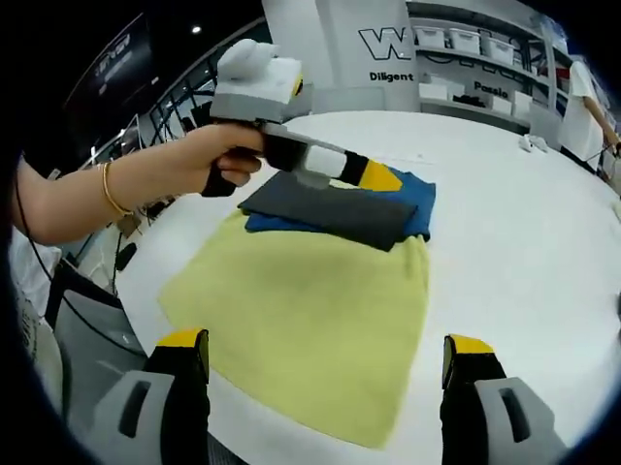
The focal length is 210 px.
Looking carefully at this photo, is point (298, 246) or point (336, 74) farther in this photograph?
point (336, 74)

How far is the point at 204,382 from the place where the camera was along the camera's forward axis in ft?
0.22

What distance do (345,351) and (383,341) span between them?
0.04m

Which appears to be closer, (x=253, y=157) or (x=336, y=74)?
(x=253, y=157)

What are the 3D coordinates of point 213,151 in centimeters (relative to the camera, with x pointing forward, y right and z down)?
(13.4, -8.5, -7.2)

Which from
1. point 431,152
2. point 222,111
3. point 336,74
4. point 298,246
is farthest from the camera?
point 336,74

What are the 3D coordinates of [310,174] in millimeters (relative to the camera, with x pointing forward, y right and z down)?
(171, -10, -59)

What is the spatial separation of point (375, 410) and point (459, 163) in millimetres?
492

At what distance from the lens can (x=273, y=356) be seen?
7.13 inches

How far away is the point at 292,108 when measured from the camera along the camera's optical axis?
2.04 m

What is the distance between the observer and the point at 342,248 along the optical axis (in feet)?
0.87

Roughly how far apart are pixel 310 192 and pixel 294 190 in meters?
0.04

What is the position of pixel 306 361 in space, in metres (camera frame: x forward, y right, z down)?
(0.173, -0.015, 0.115)

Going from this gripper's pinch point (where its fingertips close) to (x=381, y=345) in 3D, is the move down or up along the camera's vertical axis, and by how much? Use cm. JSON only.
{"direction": "down", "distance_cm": 4.1}

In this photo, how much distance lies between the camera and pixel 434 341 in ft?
0.52

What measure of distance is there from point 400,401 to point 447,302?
0.11 metres

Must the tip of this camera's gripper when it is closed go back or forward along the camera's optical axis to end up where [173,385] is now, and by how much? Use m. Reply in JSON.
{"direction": "back", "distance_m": 0.082}

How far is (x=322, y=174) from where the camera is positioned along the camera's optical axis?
0.16 m

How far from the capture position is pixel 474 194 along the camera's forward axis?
289 millimetres

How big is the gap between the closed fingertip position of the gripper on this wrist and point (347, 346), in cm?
6.7

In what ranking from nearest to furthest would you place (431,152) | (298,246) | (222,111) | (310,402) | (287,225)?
1. (222,111)
2. (310,402)
3. (298,246)
4. (287,225)
5. (431,152)

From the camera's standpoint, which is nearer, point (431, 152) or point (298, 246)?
point (298, 246)

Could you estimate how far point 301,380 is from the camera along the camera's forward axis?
0.16 m

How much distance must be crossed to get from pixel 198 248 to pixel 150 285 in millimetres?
136

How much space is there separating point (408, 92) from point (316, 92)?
5.341ft

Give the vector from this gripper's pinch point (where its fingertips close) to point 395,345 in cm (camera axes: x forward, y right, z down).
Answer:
(3.9, 5.8, 4.1)

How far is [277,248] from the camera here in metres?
0.29
